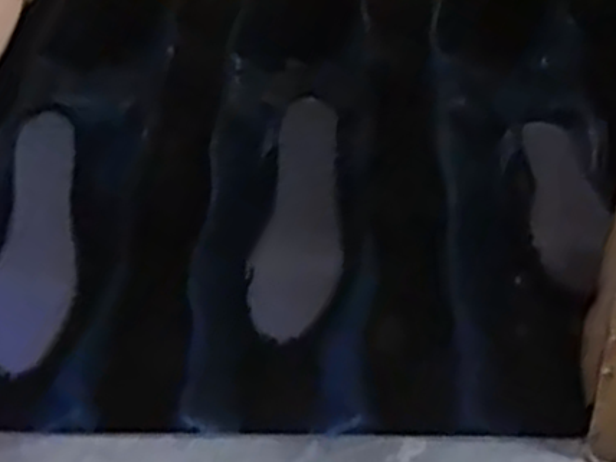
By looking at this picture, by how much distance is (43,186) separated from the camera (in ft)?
2.686

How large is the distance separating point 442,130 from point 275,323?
0.274m

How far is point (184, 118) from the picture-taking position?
106.5 centimetres

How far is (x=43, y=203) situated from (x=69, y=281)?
0.069 m

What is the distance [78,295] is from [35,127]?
0.489 ft

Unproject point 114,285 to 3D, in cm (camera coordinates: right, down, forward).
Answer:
(-14.6, 4.1, 80.1)

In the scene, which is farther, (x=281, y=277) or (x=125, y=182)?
(x=125, y=182)

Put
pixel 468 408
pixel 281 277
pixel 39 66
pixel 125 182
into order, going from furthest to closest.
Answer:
1. pixel 39 66
2. pixel 125 182
3. pixel 281 277
4. pixel 468 408

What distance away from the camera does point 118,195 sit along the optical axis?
895 millimetres

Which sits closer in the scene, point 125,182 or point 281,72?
point 125,182

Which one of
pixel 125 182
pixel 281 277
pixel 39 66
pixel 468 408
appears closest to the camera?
pixel 468 408

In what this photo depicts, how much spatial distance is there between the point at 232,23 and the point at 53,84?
0.185m

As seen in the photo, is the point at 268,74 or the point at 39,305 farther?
the point at 268,74

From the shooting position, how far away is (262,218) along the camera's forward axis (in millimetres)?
814

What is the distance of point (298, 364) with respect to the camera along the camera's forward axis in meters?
0.783

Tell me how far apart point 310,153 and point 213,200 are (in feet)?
0.322

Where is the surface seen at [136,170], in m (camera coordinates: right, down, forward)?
(-0.153, -0.054, 0.942)

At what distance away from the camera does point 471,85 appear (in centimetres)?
98.5

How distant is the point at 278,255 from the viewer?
79.8cm

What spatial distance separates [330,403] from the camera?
29.39 inches

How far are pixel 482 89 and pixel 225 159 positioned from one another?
25.2 cm

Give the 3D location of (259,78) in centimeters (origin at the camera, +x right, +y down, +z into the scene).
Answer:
(-4.5, -14.3, 99.2)

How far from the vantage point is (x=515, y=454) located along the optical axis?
2.137ft
